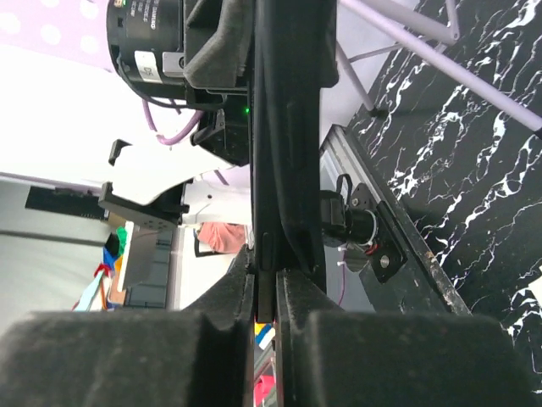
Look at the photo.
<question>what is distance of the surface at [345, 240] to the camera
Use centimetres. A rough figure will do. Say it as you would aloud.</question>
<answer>Fifty-seven centimetres</answer>
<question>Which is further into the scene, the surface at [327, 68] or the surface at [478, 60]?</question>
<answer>The surface at [478, 60]</answer>
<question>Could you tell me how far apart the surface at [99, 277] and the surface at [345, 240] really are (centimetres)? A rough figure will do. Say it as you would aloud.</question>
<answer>Two hundred forty-two centimetres</answer>
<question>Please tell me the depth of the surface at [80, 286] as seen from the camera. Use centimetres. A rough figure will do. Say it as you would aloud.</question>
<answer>Two hundred seventy-three centimetres</answer>
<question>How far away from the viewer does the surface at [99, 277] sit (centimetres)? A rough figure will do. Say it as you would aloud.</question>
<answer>Two hundred forty-eight centimetres</answer>
